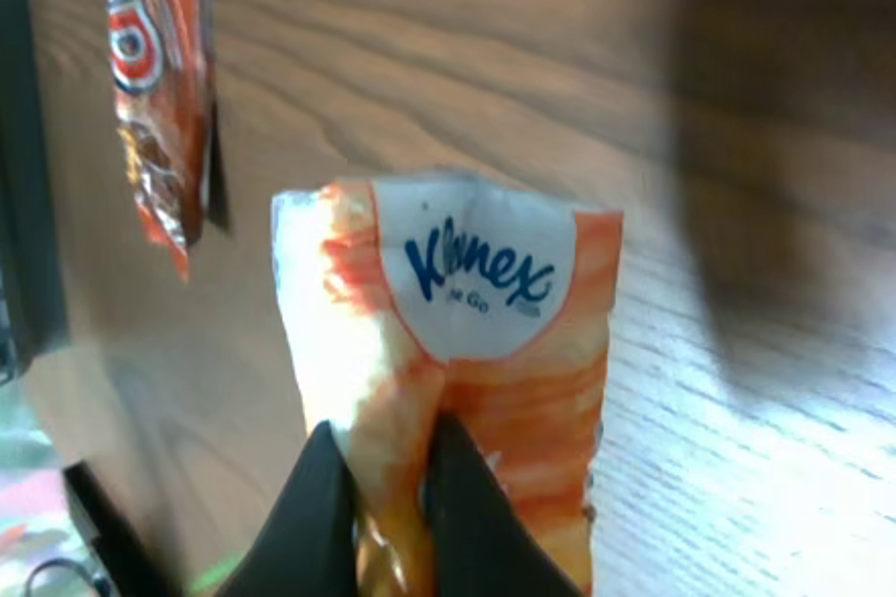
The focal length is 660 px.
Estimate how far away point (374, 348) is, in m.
0.08
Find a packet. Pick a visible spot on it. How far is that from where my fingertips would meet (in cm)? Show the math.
Where the fingertips would meet: pixel (372, 470), depth ≈ 9.5 cm
Packet: pixel (445, 271), depth ≈ 8.4 cm
Forward = object depth - fingertip depth = 8.4 - 9.5 = -1.1 cm
Right of the fingertips ≈ 0.9 cm
Down from the fingertips ≈ -2.9 cm
Distance = √(forward² + right² + down²) = √((-1.1)² + 0.9² + (-2.9)²) = 3.2 cm
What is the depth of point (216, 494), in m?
0.37
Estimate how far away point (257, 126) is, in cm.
24.7
